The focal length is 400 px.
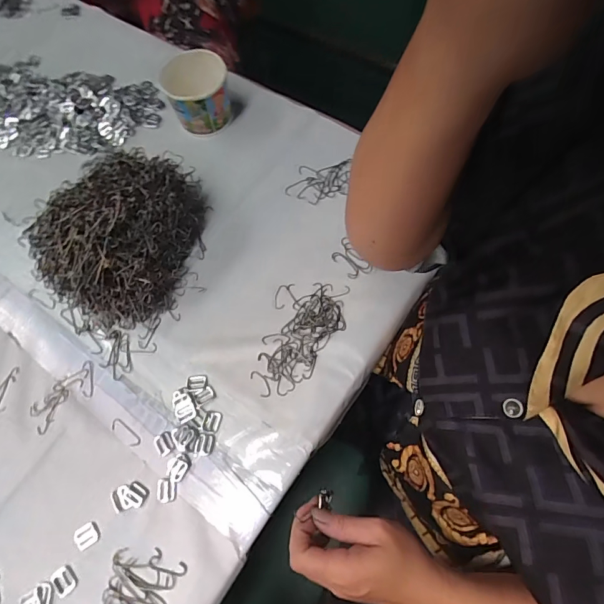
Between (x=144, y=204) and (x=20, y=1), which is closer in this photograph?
(x=144, y=204)

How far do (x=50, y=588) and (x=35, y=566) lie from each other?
2.5 cm

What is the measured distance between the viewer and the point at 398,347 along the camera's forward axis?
1.492 ft

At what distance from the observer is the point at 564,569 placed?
0.24m

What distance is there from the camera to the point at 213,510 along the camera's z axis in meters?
0.41

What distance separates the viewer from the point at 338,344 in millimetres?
461

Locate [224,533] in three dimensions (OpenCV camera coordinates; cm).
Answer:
(-7.7, 23.0, 39.9)

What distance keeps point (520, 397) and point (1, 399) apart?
52.7 centimetres

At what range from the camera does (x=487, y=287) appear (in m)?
0.28

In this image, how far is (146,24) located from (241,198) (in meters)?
0.57

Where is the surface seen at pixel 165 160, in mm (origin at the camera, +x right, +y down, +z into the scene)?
(-165, -170, 482)

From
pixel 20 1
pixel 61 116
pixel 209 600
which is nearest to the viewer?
pixel 209 600

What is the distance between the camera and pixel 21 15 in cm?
71.1

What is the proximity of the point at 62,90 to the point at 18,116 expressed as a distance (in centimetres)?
7.5

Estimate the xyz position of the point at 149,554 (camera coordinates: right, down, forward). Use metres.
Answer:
(-0.150, 0.248, 0.394)

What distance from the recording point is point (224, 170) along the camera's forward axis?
1.818 ft

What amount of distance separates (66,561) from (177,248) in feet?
1.12

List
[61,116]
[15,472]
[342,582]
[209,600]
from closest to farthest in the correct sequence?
1. [342,582]
2. [209,600]
3. [15,472]
4. [61,116]

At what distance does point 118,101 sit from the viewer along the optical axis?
23.80 inches

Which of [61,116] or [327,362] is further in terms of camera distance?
[61,116]

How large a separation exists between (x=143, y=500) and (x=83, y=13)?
791mm

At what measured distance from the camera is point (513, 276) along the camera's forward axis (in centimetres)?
25.7

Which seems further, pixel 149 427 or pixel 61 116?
pixel 61 116
